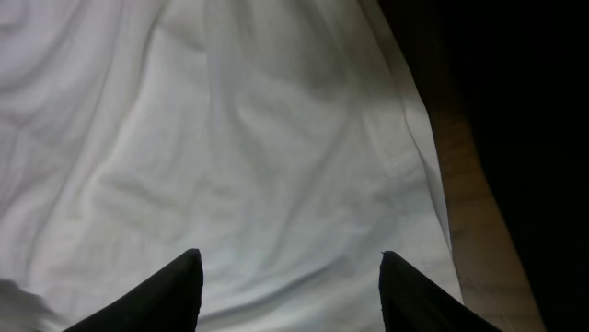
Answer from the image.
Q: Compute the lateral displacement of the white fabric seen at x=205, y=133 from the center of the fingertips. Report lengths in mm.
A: Left by 60 mm
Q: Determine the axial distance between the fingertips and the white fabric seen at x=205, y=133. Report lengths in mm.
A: 123 mm
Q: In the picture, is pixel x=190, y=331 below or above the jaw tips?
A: Below
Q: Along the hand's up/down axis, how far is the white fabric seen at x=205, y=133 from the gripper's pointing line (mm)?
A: Up by 6 mm
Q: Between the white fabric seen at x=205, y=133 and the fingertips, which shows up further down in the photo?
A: The fingertips
